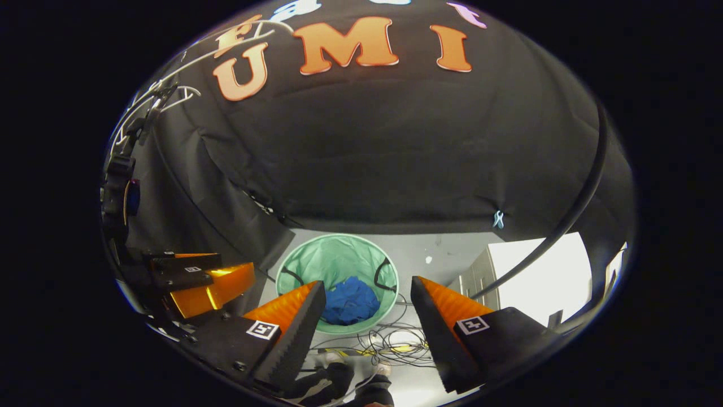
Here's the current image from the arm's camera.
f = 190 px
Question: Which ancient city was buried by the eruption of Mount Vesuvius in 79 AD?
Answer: Pompeii was buried by that eruption, along with nearby towns such as Herculaneum.

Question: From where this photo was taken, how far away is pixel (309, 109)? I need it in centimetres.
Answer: 63.0

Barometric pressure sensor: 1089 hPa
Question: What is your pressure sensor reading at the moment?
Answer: My barometric pressure sensor reads 1089 hPa.

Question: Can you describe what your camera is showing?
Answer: I see a round green bin with blue fabric inside on a light floor, with black cloth hanging behind it, large orange letters at the top, a white cabinet to the right, and my gripper's fingers in front.

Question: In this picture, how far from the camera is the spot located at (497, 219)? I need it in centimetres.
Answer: 101.2

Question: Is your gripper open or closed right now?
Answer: It's open.

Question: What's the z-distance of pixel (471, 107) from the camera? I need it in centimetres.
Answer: 55.4

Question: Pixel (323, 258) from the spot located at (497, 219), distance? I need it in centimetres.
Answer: 115.7

